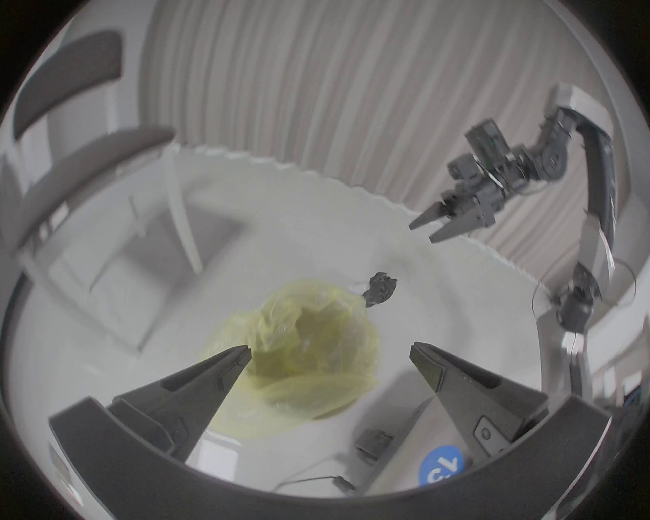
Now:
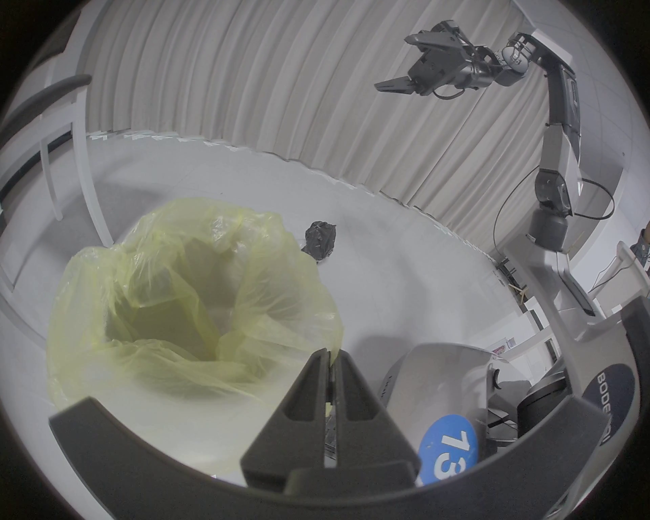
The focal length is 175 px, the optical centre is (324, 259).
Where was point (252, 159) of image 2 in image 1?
[319, 186]
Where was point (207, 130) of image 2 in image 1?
[277, 152]
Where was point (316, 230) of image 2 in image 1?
[380, 281]
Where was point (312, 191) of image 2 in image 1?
[375, 222]
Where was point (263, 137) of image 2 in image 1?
[329, 164]
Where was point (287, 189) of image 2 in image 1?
[353, 220]
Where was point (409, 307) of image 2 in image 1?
[451, 348]
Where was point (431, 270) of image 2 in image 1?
[480, 310]
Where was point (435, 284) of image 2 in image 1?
[481, 325]
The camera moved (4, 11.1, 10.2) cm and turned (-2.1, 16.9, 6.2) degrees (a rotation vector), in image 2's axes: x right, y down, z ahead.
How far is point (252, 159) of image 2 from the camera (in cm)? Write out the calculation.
Match in image 1: (319, 186)
Lens distortion: too large to triangulate
Depth by eye ≈ 97.2 cm
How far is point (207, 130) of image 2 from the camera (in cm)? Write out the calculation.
Match in image 1: (277, 152)
Lens distortion: too large to triangulate
Depth by eye ≈ 89.3 cm
